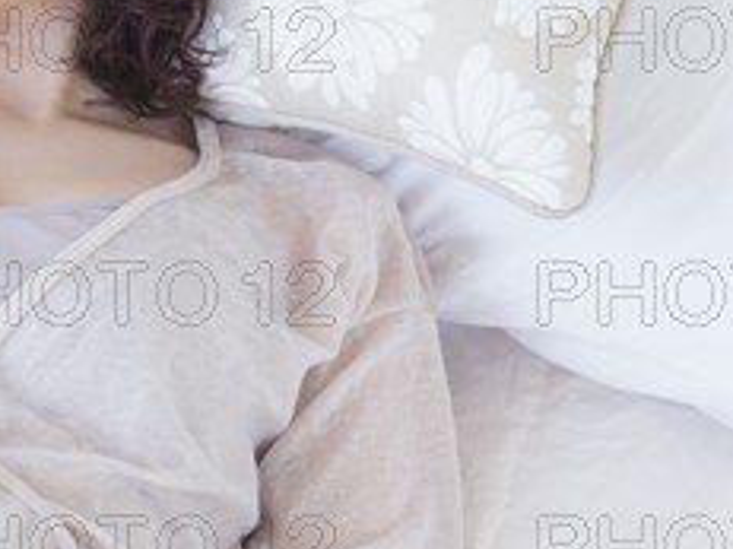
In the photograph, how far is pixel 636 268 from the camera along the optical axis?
132 cm

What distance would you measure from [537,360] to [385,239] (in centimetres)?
18

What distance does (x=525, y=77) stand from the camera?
3.85ft

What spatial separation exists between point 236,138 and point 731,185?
302mm

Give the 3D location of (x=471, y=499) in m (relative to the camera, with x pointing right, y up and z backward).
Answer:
(0.06, -0.14, -1.30)

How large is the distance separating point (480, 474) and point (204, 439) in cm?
23

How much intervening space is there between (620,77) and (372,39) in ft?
0.58

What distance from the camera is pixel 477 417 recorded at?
1.35 m

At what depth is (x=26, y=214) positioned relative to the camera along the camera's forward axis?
46.3 inches

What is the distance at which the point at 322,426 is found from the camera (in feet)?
3.96

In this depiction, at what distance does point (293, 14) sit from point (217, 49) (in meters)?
0.06

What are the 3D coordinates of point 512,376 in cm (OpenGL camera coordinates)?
(9, -7, -138)

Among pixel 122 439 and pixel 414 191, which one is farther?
pixel 414 191

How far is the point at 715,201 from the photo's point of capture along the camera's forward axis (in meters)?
1.30

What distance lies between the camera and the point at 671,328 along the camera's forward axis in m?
1.32

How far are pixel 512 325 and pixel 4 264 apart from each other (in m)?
0.36

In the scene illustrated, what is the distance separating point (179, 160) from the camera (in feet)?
4.16

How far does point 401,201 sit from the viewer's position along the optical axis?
1.35m

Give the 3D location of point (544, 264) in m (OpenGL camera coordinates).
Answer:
(0.11, 0.01, -1.33)
